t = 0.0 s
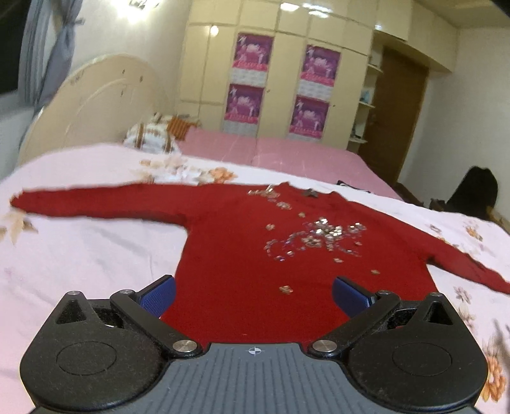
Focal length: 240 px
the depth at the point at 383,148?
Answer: 303 centimetres
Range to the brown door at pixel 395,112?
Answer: 271 centimetres
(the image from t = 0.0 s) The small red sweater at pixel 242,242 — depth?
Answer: 35 centimetres
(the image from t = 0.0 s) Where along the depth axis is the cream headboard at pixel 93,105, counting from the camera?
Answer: 104 centimetres
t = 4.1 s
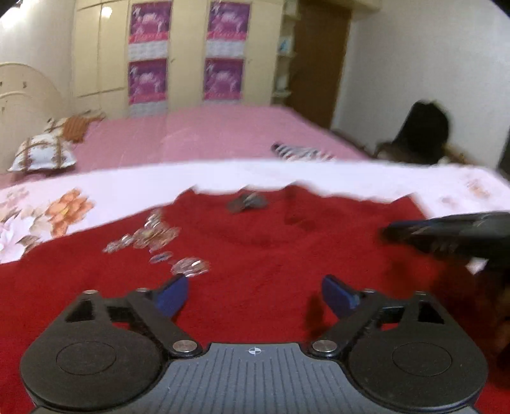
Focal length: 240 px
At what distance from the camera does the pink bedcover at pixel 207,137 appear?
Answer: 105 centimetres
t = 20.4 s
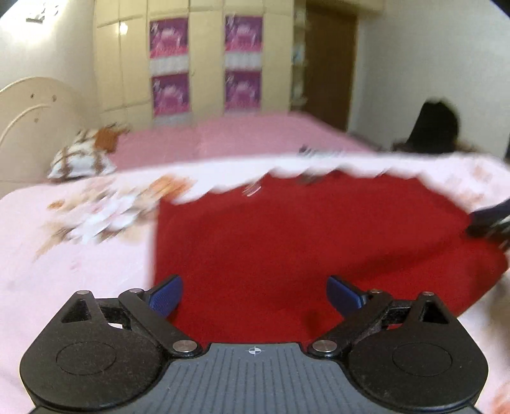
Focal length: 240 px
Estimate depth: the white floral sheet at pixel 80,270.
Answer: 20 centimetres
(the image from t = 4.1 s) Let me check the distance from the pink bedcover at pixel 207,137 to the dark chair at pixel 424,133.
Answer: 203 centimetres
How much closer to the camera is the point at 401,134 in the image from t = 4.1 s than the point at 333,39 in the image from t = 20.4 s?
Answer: 37 centimetres
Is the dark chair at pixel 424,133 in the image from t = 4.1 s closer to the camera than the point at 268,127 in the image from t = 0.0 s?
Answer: yes
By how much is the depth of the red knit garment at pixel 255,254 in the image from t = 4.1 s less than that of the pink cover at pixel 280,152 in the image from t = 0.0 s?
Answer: 141 centimetres
